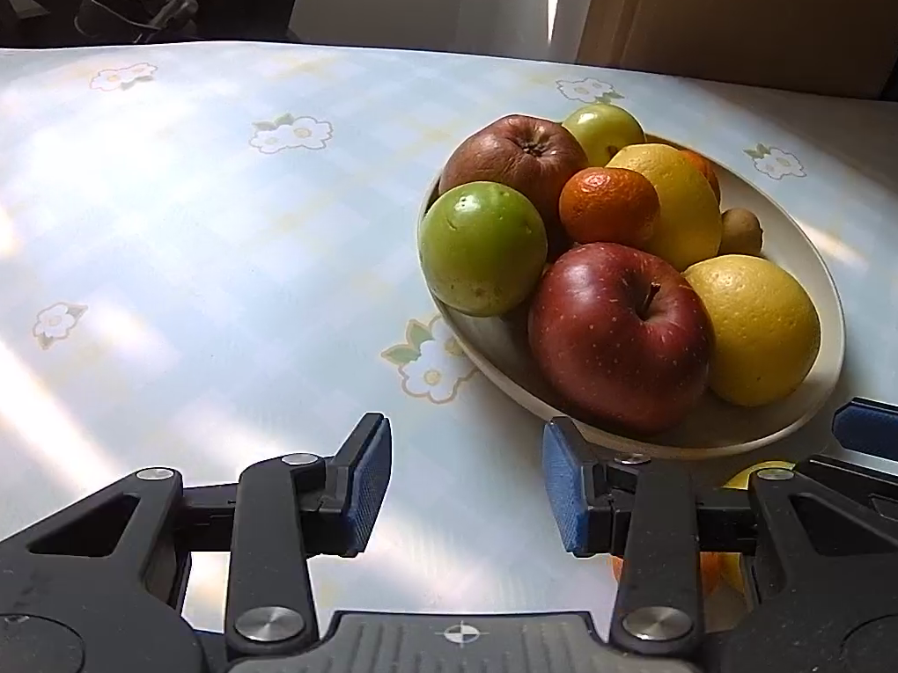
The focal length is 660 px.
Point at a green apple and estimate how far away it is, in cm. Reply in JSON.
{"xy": [482, 245], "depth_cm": 21.4}
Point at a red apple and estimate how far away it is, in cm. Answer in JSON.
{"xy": [619, 332], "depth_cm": 19.8}
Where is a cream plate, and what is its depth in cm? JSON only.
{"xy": [717, 427], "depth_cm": 23.8}
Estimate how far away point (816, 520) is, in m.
0.085
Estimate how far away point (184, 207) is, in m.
0.294
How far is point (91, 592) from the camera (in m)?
0.060
